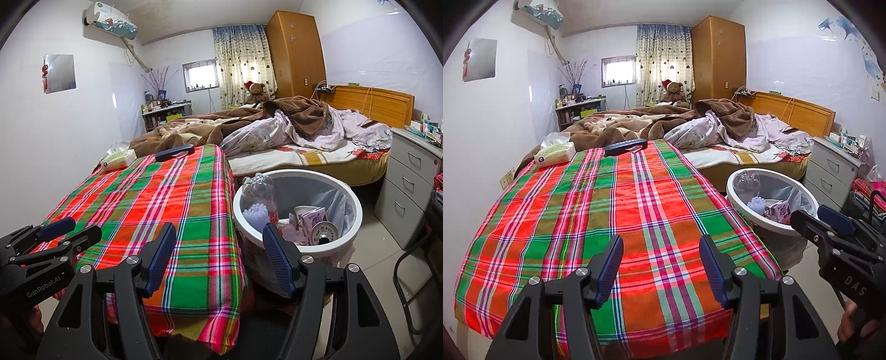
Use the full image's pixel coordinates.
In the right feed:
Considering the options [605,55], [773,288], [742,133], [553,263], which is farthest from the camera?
[605,55]

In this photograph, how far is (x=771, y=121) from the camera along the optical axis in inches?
47.17

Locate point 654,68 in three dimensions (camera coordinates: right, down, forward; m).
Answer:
(-0.133, -1.977, 2.136)

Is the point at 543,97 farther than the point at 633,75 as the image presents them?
No

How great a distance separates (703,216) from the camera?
0.278m

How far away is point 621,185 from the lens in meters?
0.363

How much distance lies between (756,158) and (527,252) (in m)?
0.999

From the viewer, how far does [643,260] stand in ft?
0.682

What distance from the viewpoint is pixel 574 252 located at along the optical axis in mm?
213

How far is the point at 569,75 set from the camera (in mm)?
1881

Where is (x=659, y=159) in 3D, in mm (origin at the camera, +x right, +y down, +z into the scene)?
(-9, -104, 486)

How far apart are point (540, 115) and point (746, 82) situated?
8.869 ft

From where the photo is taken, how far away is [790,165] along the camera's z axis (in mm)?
823

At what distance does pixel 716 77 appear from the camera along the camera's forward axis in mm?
1726

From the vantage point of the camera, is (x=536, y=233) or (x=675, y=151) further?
(x=675, y=151)

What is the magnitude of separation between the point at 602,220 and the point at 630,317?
169mm

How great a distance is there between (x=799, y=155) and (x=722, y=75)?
1.548 meters
